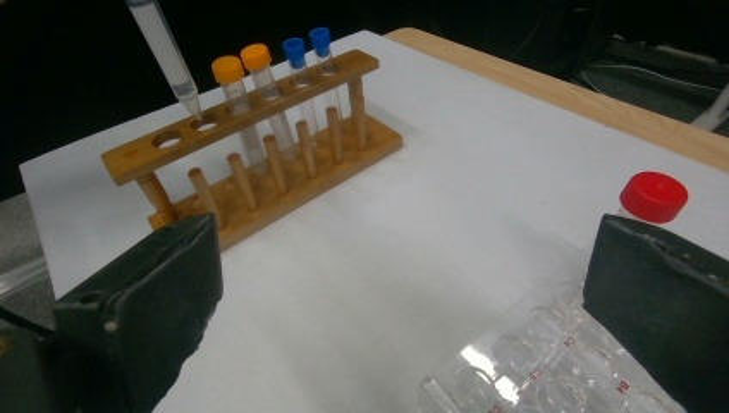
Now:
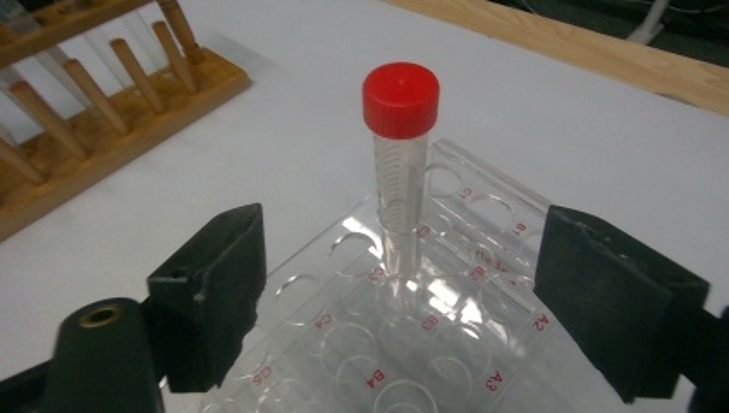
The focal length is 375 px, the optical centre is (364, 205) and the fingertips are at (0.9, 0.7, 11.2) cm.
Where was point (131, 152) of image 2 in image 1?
[315, 192]
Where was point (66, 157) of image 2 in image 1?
[269, 192]
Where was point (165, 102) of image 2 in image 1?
[343, 155]
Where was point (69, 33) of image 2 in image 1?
[298, 101]
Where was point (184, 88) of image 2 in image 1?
[356, 145]
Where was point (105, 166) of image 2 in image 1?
[297, 201]
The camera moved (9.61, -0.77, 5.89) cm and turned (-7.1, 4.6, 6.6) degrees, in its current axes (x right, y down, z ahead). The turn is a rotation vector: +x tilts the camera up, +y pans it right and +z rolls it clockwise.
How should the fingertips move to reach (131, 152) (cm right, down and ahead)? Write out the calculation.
In image 1: (315, 192)
Lens distortion: small
Corrected for the turn = (315, 192) rotated by (7.1, -4.6, -6.6) degrees = (279, 152)
Parallax in x = 279 − 131 = 148 px
Pixels from centre = 279 − 364 = -85 px
Depth = (focal length × move right − pixels from centre × move ahead) / parallax = (375 × 9.61 − (-85) × 5.89) / 148 = (3603.75 − (-500.65)) / 148 = 4104.4 / 148 = 27.7 cm
Right of the camera = (x − centre x) × depth / focal length = (131 − 364) × 27.7 / 375 = -17.2 cm
Down from the camera = (y − centre y) × depth / focal length = (152 − 205) × 27.7 / 375 = -3.9 cm
From the fingertips = (right, down, depth) − fingertips = (-17.2, -3.9, 27.7) − (0.9, 0.7, 11.2) = (-18.1, -4.6, 16.5) cm
Would closing now pinch that exact spot? no
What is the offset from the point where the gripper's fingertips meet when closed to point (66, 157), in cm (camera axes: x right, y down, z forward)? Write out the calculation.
In image 1: (269, 192)
Lens distortion: small
Corrected for the turn = (269, 192) rotated by (7.1, -4.6, -6.6) degrees = (231, 157)
Parallax in x = 231 − 66 = 165 px
Pixels from centre = 231 − 364 = -133 px
Depth = (focal length × move right − pixels from centre × move ahead) / parallax = (375 × 9.61 − (-133) × 5.89) / 165 = (3603.75 − (-783.37)) / 165 = 4387.12 / 165 = 26.6 cm
Right of the camera ≈ -21.4 cm
Down from the camera ≈ -3.5 cm
From the fingertips = (right, down, depth) − fingertips = (-21.4, -3.5, 26.6) − (0.9, 0.7, 11.2) = (-22.3, -4.2, 15.4) cm
Would closing now pinch that exact spot? no
